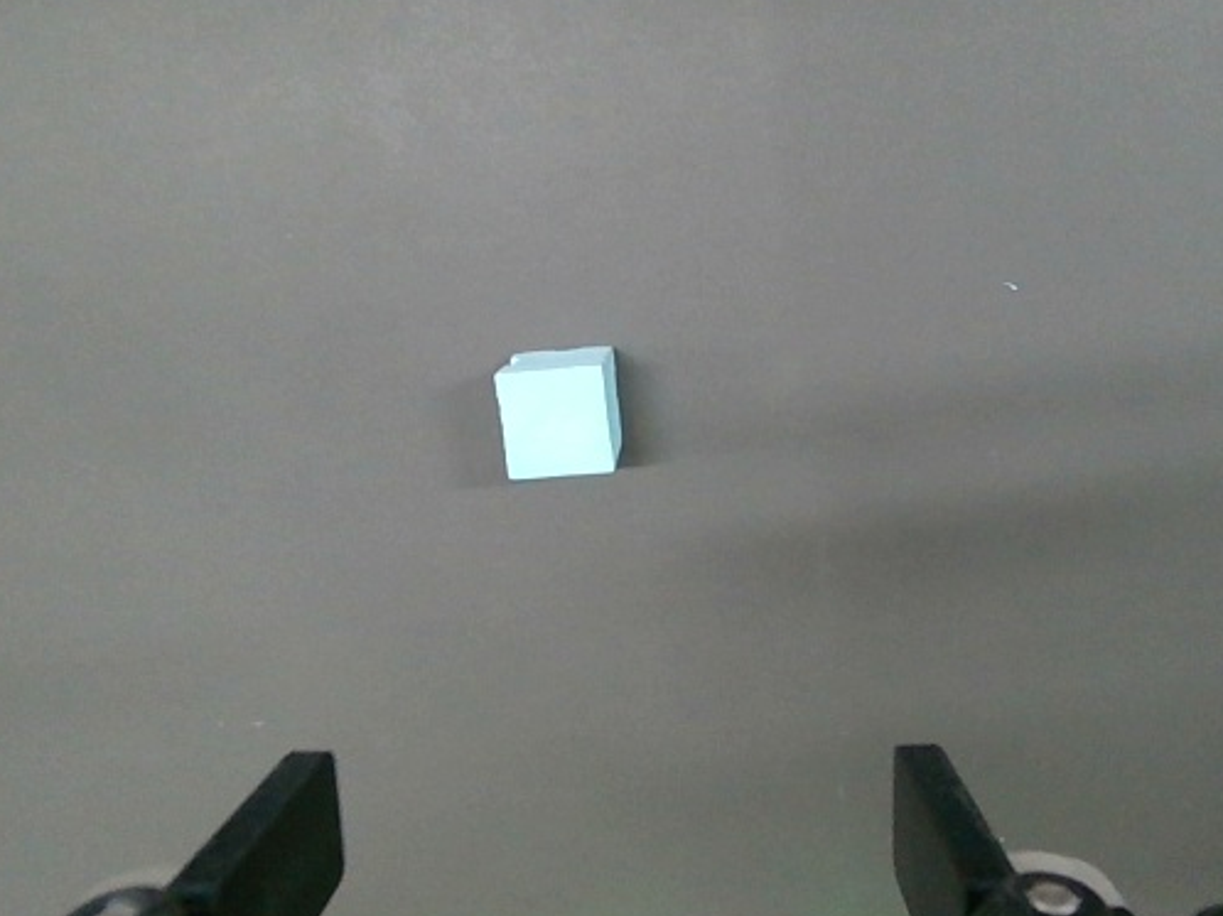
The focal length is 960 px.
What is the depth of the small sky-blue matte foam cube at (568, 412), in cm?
50.9
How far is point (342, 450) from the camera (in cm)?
57.5
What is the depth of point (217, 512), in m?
0.586
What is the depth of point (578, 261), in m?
0.544
